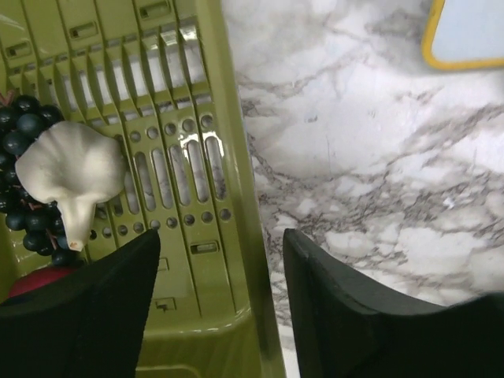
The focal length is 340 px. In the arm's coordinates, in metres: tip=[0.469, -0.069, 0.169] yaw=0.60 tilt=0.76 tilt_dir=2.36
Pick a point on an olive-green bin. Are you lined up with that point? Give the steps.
Olive-green bin: at (94, 54)
Where the gripper would land if lowered straight down: (257, 192)
Error right in the picture ~ -0.133 m
Error up in the picture ~ 0.114 m
Picture right, in the arm's axes = (cos(yaw), sin(yaw)) = (cos(0.60), sin(0.60)) = (0.825, 0.565)
Picture up, in the arm's axes = (-sin(yaw), cos(yaw)) = (-0.565, 0.825)
Move = error right * picture right + error up * picture up = -0.133 * (0.825, 0.565) + 0.114 * (-0.565, 0.825) = (-0.174, 0.019) m
New position = tip + move = (0.469, -0.069) + (-0.174, 0.019) = (0.295, -0.050) m
Length of the move = sqrt((-0.174)**2 + 0.019**2) = 0.175 m
Lined up (within 0.02 m)? 0.175 >= 0.02, so no
